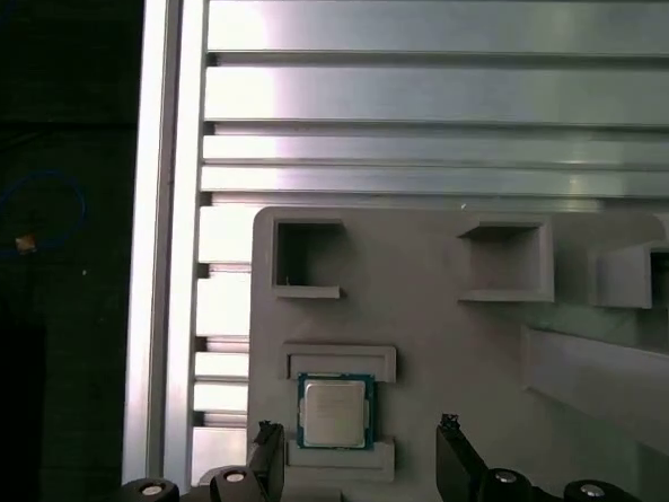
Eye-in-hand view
The nearer to the camera, of the spot at (151, 7) and the spot at (648, 248), is the spot at (648, 248).
The nearer to the camera, of the spot at (156, 496) and the spot at (61, 178), is the spot at (156, 496).
The nearer to the camera, of the spot at (113, 368) and the spot at (153, 116), is the spot at (153, 116).
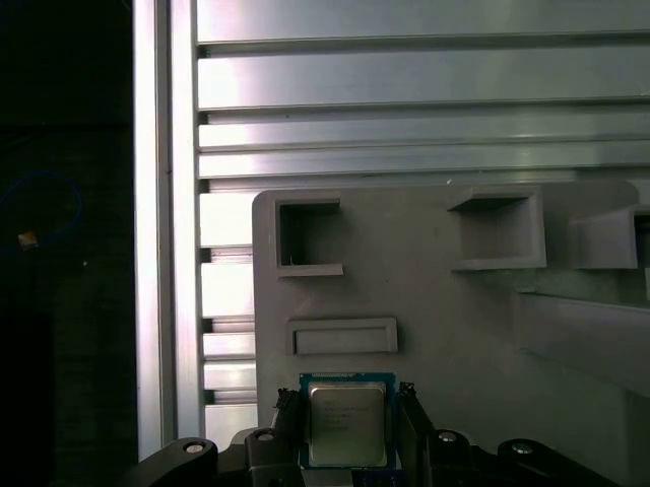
The nearer to the camera, of the spot at (102, 55) and the spot at (551, 184), is the spot at (551, 184).
